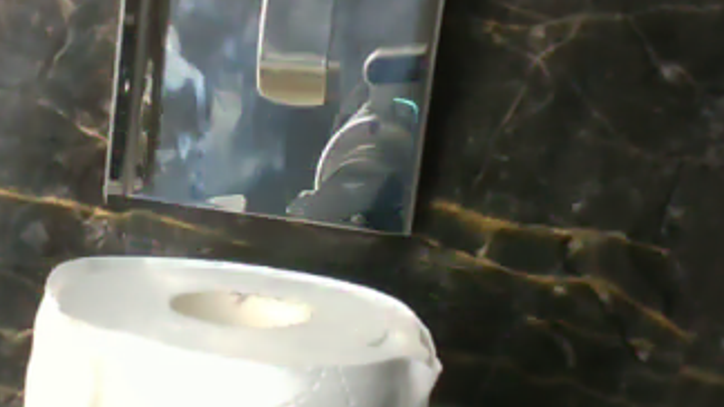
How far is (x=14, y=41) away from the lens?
321 millimetres

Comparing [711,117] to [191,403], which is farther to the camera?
[711,117]

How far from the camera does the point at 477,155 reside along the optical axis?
0.335 meters

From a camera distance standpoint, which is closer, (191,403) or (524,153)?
(191,403)

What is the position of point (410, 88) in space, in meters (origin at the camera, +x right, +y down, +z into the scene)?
(0.015, -0.037, 0.326)

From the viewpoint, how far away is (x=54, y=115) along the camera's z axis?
0.325 meters

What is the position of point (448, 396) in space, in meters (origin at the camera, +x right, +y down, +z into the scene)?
(0.028, 0.064, 0.344)

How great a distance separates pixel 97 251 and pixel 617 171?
0.172 meters

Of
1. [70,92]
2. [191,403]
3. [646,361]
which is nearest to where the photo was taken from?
[191,403]

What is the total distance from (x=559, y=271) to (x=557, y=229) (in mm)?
14

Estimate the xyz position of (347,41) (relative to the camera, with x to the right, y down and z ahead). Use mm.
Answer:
(-5, -52, 322)

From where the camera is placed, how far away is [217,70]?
323 millimetres

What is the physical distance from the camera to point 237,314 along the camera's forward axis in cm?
22.3

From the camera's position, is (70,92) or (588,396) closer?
(70,92)

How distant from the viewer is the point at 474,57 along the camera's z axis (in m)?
0.331

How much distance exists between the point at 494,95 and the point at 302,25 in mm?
100

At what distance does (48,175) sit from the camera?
0.327 m

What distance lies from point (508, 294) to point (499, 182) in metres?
0.037

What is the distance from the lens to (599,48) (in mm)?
333

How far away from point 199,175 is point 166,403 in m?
0.164

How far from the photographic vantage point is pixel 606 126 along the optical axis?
0.336 metres

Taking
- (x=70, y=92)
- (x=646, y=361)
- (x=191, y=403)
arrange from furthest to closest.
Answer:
(x=646, y=361) > (x=70, y=92) > (x=191, y=403)

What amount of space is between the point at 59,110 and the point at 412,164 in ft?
0.385
